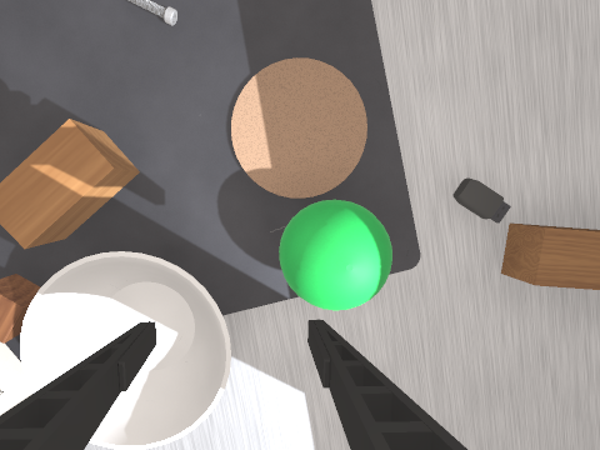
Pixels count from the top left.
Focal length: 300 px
How far is the coaster at <299, 128> from where the picture was taken in centimetres? Say it as you would aloud.
twenty-one centimetres
Estimate how far from the lens the plug at <481, 200> is. Report lengths in centimetres. Say it as you would aloud.
twenty-three centimetres
Which one is closer up, the spot at <414, 395> or the block at <59, 185>?
the block at <59, 185>
the ball at <335, 254> or the bowl at <109, 310> nearer to camera
the ball
Where along the depth axis is the bolt at <159, 10>, counting from the camera in centimetres? Say it as you would aloud.
eighteen centimetres
What is the Euclidean distance between the bowl at <109, 310> and the block at <59, 185> in centimetres? Say it as you would aloud.
ten centimetres
